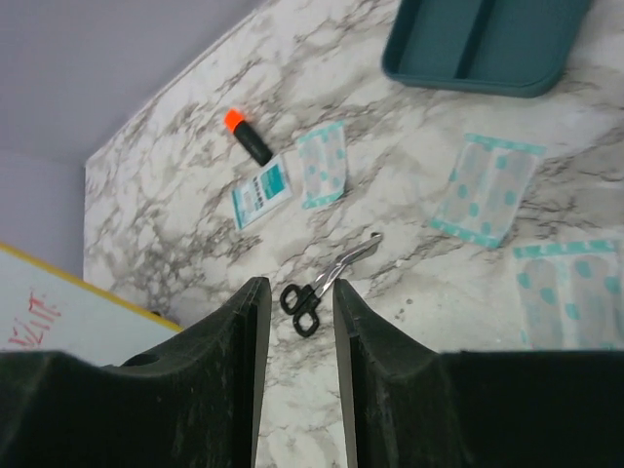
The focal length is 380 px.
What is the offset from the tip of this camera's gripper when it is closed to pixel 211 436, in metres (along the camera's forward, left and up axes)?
(-0.084, 0.012, -0.015)

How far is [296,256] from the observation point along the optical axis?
0.441 metres

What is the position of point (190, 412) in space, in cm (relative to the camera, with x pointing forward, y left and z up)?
(5.5, 1.8, -2.6)

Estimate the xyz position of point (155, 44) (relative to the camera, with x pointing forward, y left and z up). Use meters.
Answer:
(0.596, 0.251, 0.303)

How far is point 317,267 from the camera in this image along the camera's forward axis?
1.383ft

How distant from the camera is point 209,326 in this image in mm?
95

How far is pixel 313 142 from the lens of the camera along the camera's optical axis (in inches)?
17.44

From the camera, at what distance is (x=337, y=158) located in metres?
0.419

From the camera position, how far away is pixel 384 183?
38.0 centimetres

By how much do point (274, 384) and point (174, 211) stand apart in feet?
1.081

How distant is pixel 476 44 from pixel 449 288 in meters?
0.212

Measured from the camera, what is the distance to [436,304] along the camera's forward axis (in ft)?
1.098

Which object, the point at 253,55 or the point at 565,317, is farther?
the point at 253,55

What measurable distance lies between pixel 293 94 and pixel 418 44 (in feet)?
0.541

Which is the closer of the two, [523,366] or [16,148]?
[523,366]

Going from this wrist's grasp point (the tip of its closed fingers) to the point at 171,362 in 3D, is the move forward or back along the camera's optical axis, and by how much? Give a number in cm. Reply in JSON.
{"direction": "back", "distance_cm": 7.9}

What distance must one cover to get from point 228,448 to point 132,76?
0.724m

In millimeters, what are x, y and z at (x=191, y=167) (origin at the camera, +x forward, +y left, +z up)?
(598, 194, 109)

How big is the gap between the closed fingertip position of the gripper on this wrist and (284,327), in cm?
30.6

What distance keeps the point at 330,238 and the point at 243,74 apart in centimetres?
29.2

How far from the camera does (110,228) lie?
29.72 inches

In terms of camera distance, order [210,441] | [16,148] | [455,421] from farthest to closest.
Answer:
[16,148]
[210,441]
[455,421]

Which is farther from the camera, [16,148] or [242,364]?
[16,148]

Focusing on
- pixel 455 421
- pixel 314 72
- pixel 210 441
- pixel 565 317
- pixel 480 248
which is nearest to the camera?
pixel 455 421

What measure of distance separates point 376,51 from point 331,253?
221mm

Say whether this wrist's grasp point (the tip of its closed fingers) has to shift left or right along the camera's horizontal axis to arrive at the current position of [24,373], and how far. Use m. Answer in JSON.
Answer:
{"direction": "left", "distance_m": 0.019}

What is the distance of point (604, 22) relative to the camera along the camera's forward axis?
0.279 m
